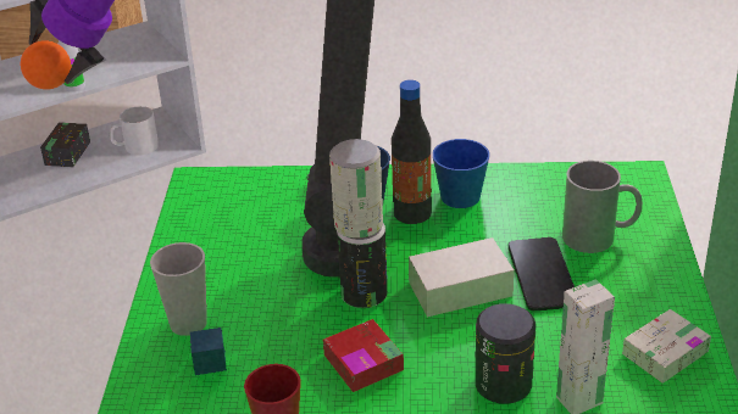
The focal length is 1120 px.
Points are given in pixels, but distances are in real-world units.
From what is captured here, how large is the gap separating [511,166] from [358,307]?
428 millimetres

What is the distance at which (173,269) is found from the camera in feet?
5.08

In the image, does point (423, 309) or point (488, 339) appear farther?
point (423, 309)

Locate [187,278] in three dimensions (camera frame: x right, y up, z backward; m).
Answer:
(-0.237, -0.093, -1.485)

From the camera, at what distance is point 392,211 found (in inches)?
69.48

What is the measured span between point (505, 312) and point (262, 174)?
23.84 inches

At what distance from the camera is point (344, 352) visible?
1.47m

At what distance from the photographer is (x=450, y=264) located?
62.01 inches

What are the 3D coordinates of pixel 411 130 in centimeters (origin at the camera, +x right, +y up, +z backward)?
(6.3, 11.2, -164.6)

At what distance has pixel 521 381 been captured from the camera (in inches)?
55.20

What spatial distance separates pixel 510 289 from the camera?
62.16 inches

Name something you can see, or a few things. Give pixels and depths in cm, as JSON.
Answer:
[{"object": "box", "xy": [584, 346], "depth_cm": 133.4}, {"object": "bottle", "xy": [411, 160], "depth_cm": 166.5}]

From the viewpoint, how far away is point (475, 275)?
155.3 cm

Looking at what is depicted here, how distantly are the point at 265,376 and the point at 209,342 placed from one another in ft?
0.45

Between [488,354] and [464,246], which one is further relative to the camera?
[464,246]

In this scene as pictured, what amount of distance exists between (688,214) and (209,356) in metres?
1.71

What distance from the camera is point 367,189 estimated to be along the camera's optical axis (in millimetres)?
1464
